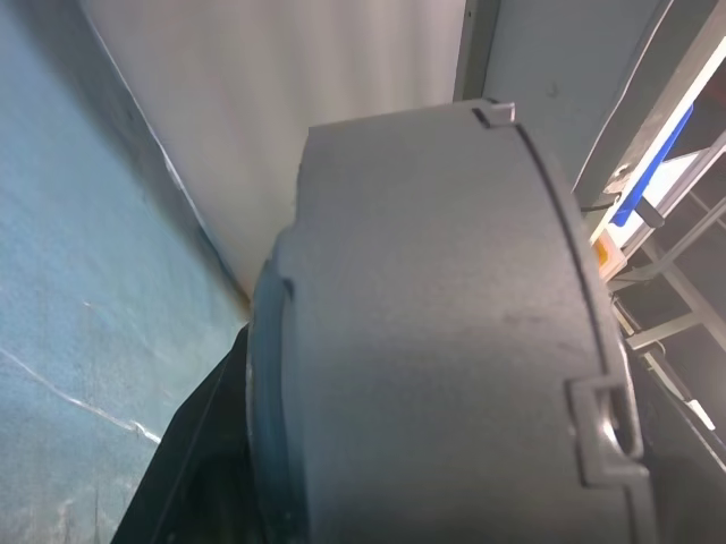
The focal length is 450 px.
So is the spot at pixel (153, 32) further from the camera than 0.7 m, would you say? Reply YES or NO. NO
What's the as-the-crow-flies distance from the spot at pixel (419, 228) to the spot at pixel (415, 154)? 0.014 m
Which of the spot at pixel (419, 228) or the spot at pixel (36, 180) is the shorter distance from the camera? the spot at pixel (419, 228)
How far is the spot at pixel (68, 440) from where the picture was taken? 0.199 m
